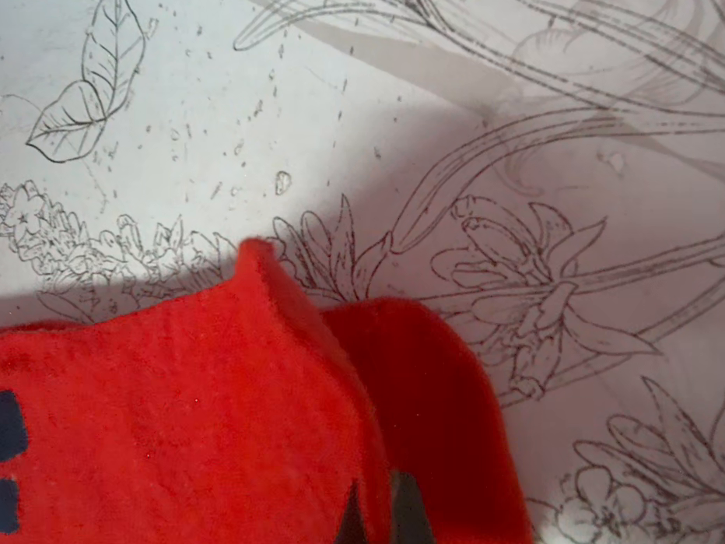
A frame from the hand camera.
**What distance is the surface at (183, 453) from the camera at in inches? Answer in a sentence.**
The camera is 6.0 inches from the surface at (183, 453).

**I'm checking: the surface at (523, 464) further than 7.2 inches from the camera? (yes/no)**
no

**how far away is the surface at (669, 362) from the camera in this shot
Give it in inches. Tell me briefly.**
Around 4.4 inches.

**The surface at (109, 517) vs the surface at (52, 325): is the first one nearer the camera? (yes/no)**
yes

